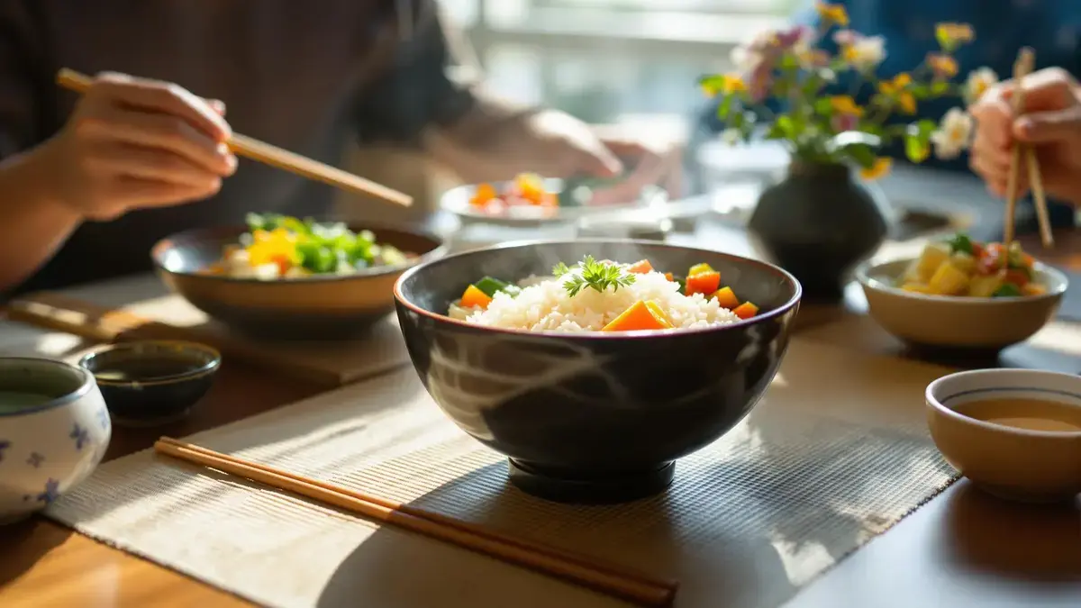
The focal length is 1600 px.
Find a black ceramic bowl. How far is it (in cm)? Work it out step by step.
Position in the image: (593, 376)
Endpoints: (414, 364), (774, 373)
Apparent size = √((774 - 414)² + (373 - 364)²) = 360 px
True size ≈ 13.8 cm
Depth = focal length × true size / apparent size = 1600 × 13.8 / 360 = 61.3 cm
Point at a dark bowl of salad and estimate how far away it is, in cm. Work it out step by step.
Position in the image: (292, 273)
Endpoints: (160, 275), (445, 251)
Apparent size = √((445 - 160)² + (275 - 251)²) = 286 px
True size ≈ 16.4 cm
Depth = focal length × true size / apparent size = 1600 × 16.4 / 286 = 91.7 cm
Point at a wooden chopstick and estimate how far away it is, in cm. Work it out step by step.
Position in the image: (439, 528)
Endpoints: (158, 441), (672, 597)
Apparent size = √((672 - 158)² + (597 - 441)²) = 537 px
True size ≈ 20.5 cm
Depth = focal length × true size / apparent size = 1600 × 20.5 / 537 = 61.1 cm
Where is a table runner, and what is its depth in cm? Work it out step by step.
Position in the image: (418, 457)
Endpoints: (49, 515), (950, 469)
Apparent size = √((950 - 49)² + (515 - 469)²) = 902 px
True size ≈ 36.5 cm
Depth = focal length × true size / apparent size = 1600 × 36.5 / 902 = 64.7 cm
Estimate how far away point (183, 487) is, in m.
0.668
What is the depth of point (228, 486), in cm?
66.9
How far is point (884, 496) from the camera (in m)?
0.653
